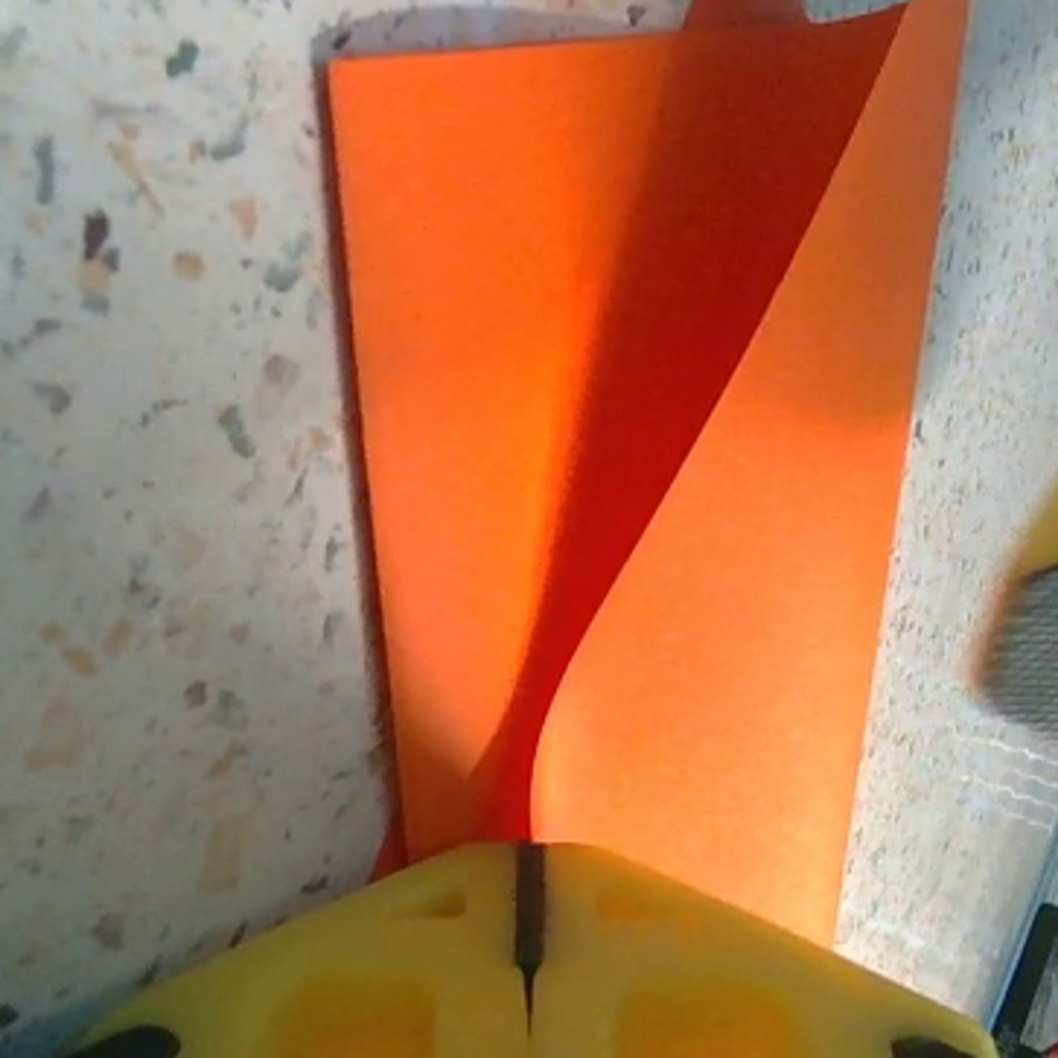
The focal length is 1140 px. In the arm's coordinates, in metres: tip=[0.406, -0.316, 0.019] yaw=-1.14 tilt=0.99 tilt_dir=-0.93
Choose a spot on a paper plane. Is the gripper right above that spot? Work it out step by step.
Paper plane: pixel (604, 435)
Spot straight below the gripper: (458, 876)
Gap right in the image ≈ 0.013 m
Gap up in the image ≈ 0.037 m
Image right, in the arm's axes = (cos(yaw), sin(yaw)) = (cos(-1.14), sin(-1.14)) = (0.418, -0.909)
Image up, in the arm's axes = (-sin(yaw), cos(yaw)) = (0.909, 0.418)
Move = gap right · image right + gap up · image up = 0.013 · (0.418, -0.909) + 0.037 · (0.909, 0.418) = (0.039, 0.004) m
Target = tip + move = (0.406, -0.316) + (0.039, 0.004) = (0.445, -0.312) m
Length of the move = √(0.039² + 0.004²) = 0.039 m
Lined up (within 0.02 m)? 0.039 ≥ 0.02, so no
